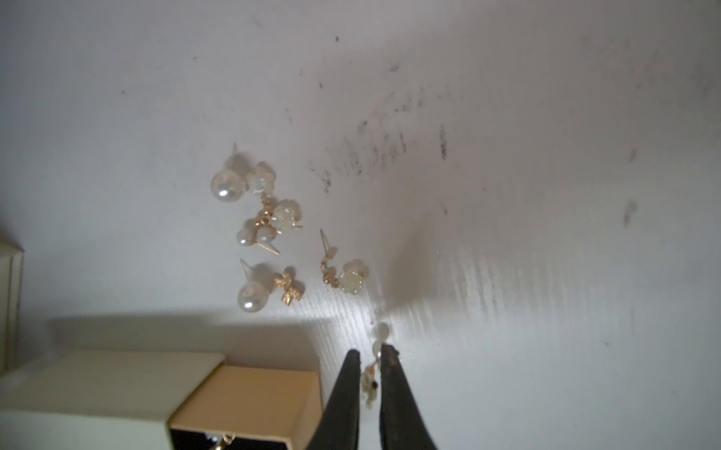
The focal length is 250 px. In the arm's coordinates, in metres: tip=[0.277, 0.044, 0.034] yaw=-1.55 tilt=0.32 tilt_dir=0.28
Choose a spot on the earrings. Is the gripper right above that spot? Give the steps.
Earrings: at (269, 230)
Going straight down, the gripper lands at: (367, 327)
Error right in the image ≈ -0.045 m
Error up in the image ≈ 0.044 m
Image right, in the arm's axes = (cos(yaw), sin(yaw)) = (cos(-1.55), sin(-1.55)) = (0.021, -1.000)
Image up, in the arm's axes = (-sin(yaw), cos(yaw)) = (1.000, 0.021)
Move = error right × image right + error up × image up = -0.045 × (0.021, -1.000) + 0.044 × (1.000, 0.021) = (0.043, 0.046) m
Goal = tip + move = (0.277, 0.044) + (0.043, 0.046) = (0.320, 0.090) m
Length of the move = √(0.043² + 0.046²) = 0.063 m
Lined up (within 0.02 m)? 0.063 ≥ 0.02, so no
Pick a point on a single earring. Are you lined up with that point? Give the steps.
Single earring: at (370, 380)
Going straight down, the gripper lands at: (367, 327)
Error right in the image ≈ 0.001 m
Error up in the image ≈ -0.026 m
Image right, in the arm's axes = (cos(yaw), sin(yaw)) = (cos(-1.55), sin(-1.55)) = (0.021, -1.000)
Image up, in the arm's axes = (-sin(yaw), cos(yaw)) = (1.000, 0.021)
Move = error right × image right + error up × image up = 0.001 × (0.021, -1.000) + (-0.026) × (1.000, 0.021) = (-0.026, -0.002) m
Goal = tip + move = (0.277, 0.044) + (-0.026, -0.002) = (0.251, 0.042) m
Length of the move = √((-0.026)² + (-0.002)²) = 0.026 m
Lined up (within 0.02 m)? 0.026 ≥ 0.02, so no
